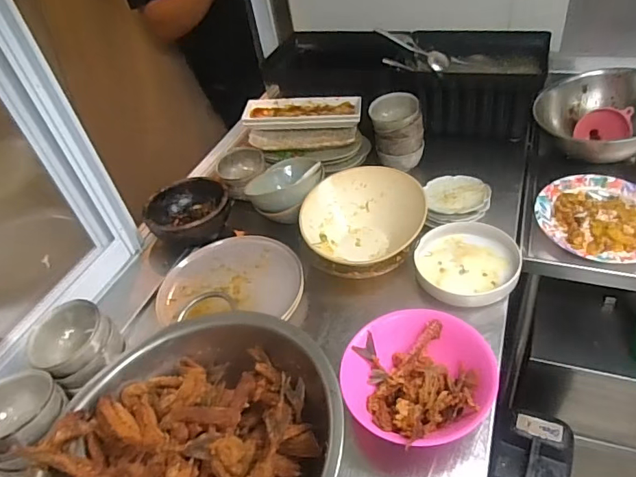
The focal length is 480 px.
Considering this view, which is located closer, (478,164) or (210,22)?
(478,164)

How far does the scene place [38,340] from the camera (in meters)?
0.713

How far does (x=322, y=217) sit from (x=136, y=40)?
1014 millimetres

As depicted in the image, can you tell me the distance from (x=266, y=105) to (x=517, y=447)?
39.07 inches

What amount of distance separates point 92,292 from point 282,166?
45.3cm

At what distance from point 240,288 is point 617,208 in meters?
0.743

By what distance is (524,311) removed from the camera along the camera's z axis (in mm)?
1024

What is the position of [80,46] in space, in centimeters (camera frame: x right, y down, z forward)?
(-77.7, -63.2, 166.5)

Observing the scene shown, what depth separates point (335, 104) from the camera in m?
1.156

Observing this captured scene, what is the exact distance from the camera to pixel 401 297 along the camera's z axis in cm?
88.1

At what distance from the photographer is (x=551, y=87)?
3.489 feet

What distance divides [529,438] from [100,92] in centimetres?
167.5

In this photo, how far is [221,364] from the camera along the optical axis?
0.681 m

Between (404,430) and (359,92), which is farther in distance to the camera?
(359,92)

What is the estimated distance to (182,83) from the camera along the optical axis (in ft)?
5.517

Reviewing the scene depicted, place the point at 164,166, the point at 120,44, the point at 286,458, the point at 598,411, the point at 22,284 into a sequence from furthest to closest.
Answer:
the point at 164,166 > the point at 120,44 > the point at 598,411 > the point at 22,284 > the point at 286,458

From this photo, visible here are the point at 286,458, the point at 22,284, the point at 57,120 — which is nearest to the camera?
the point at 286,458

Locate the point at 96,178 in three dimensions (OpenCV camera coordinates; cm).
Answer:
(-39.8, -10.8, 90.6)

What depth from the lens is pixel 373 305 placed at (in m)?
0.882

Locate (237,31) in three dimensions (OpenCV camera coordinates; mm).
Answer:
(-273, -712, 1698)

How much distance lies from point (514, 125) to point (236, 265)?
0.726 meters

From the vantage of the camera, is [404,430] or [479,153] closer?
[404,430]

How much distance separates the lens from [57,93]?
2.629 feet
